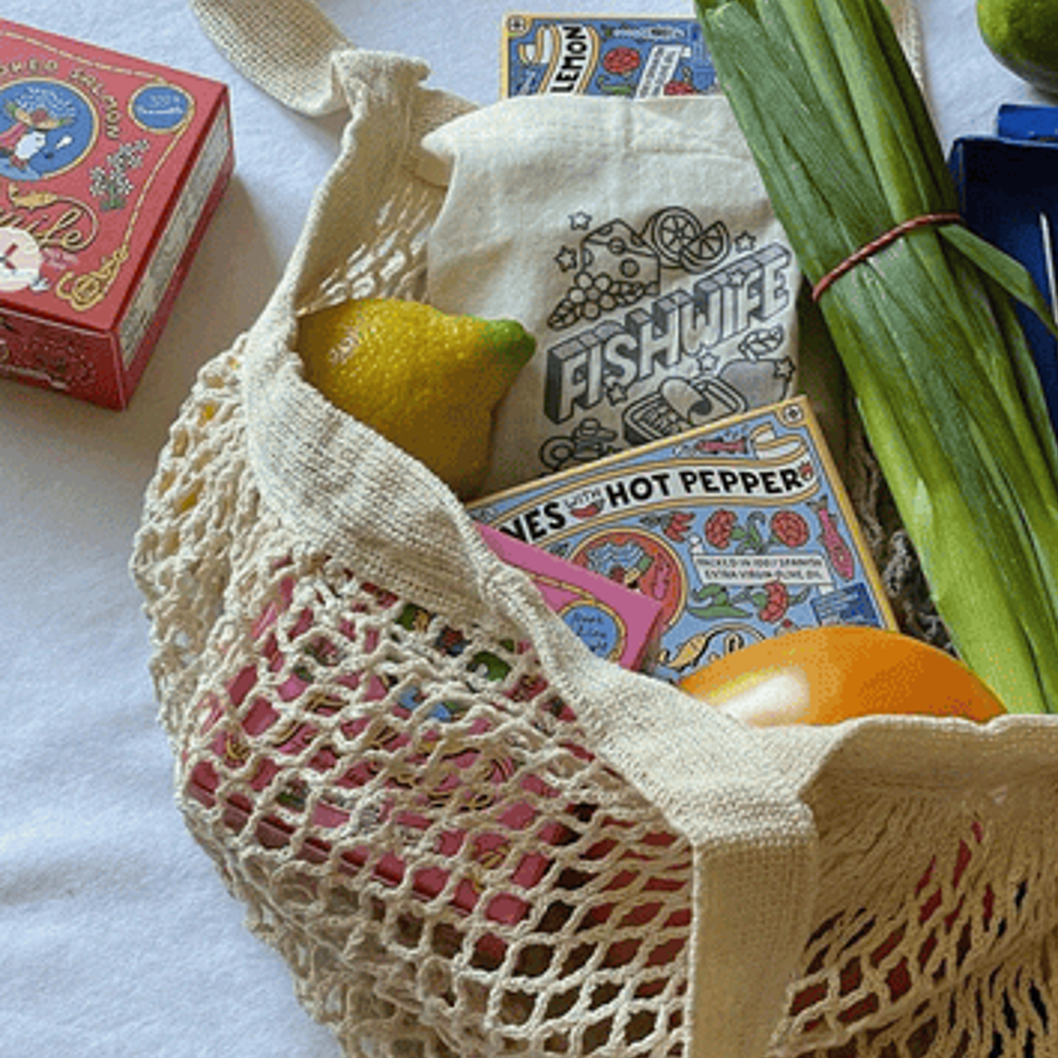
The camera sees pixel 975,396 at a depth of 96.8 cm.
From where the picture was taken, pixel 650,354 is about 97.8 cm away.
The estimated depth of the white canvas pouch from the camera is 98.7 cm.
